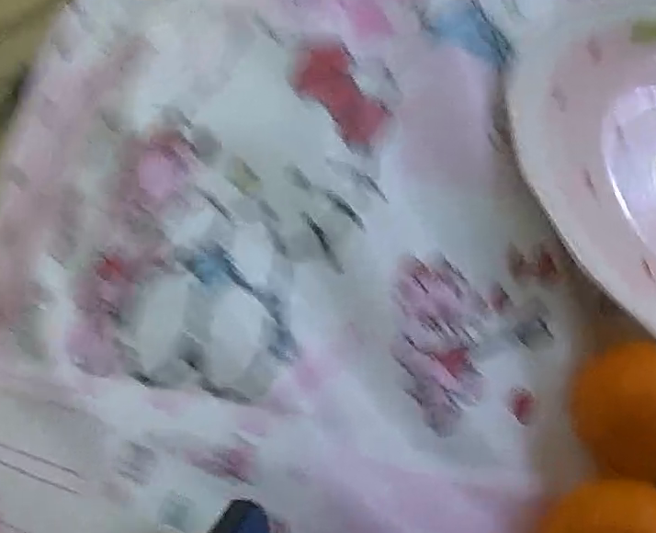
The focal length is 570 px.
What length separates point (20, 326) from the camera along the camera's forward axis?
18.4cm

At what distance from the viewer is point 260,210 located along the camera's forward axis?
17.8 centimetres

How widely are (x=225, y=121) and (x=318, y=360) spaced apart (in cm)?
8.9

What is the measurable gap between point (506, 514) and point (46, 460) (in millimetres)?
141

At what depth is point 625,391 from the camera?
0.445ft

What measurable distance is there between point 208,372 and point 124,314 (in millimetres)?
34

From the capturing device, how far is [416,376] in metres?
0.162

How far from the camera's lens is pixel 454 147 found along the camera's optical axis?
192 mm

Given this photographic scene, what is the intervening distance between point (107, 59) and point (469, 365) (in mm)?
220

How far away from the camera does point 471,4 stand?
0.724 ft

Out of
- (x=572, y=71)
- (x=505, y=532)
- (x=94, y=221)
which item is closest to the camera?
(x=505, y=532)

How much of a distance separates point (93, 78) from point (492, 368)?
0.742ft

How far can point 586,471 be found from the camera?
0.497ft

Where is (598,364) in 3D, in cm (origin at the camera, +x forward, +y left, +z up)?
(14.7, -7.7, -2.7)

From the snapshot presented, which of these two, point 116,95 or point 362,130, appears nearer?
point 362,130

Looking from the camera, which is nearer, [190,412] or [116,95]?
[190,412]

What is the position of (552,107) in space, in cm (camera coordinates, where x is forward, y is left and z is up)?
(20.1, -8.2, 6.3)

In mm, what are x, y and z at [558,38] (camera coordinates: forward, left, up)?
(207, -88, 97)

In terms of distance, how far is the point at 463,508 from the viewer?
14.7 cm

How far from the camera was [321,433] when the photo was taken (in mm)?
151

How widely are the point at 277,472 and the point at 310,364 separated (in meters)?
0.032

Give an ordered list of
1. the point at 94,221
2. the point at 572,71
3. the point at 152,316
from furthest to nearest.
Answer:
1. the point at 572,71
2. the point at 94,221
3. the point at 152,316

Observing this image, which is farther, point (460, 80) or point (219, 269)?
point (460, 80)
